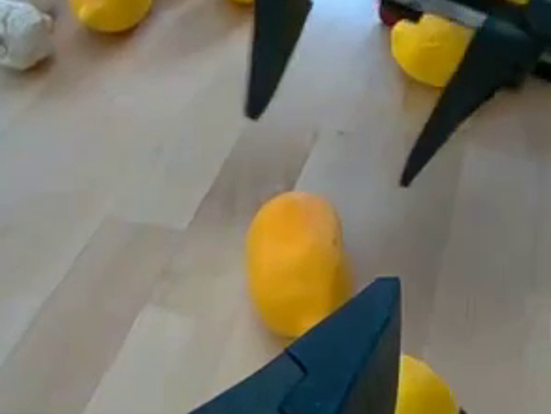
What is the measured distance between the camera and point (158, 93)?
430mm

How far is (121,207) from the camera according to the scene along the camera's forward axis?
368mm

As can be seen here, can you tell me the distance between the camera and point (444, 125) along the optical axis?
0.842ft

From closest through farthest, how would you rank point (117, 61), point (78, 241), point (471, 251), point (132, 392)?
point (132, 392), point (471, 251), point (78, 241), point (117, 61)

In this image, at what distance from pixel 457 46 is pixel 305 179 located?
0.435ft

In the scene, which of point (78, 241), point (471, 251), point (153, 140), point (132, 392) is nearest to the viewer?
point (132, 392)

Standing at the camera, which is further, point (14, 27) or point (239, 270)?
point (14, 27)

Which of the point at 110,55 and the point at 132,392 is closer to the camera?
the point at 132,392

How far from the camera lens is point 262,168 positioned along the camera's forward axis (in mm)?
377

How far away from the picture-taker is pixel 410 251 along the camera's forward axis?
0.325m

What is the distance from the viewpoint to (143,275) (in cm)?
33.6

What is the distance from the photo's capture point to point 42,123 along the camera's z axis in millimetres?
421

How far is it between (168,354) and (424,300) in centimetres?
12.6

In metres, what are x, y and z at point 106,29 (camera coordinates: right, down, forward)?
(-0.116, -0.127, 0.468)

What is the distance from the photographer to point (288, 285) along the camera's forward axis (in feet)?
0.900

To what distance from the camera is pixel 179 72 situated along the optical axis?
0.443m

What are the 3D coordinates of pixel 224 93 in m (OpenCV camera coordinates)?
(-0.032, -0.076, 0.425)

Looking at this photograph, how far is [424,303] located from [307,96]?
17.4 centimetres

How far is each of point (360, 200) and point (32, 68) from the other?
0.252 metres

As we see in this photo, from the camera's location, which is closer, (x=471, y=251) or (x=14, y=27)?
(x=471, y=251)

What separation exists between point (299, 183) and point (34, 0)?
251mm

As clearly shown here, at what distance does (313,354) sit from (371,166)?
299 millimetres

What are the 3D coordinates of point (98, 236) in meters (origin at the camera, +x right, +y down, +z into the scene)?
(-0.092, 0.016, 0.356)
